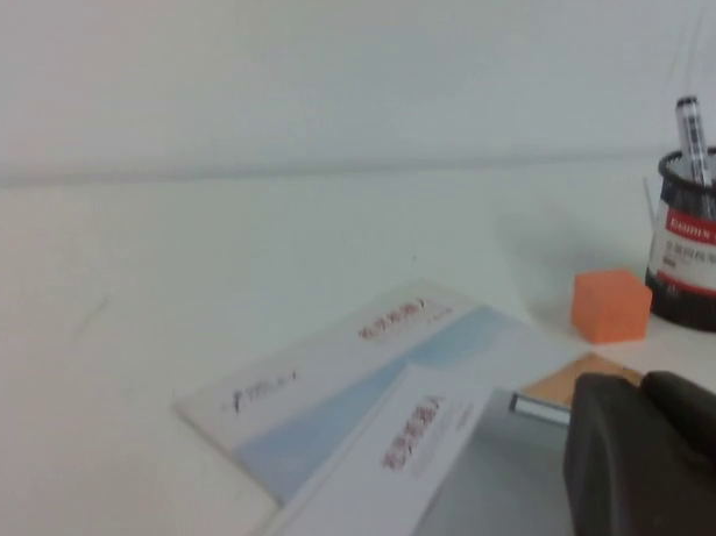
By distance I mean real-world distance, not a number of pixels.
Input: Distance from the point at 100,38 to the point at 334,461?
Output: Approximately 21.5 inches.
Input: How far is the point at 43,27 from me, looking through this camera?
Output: Approximately 28.3 inches.
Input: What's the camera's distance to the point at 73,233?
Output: Approximately 27.8 inches.
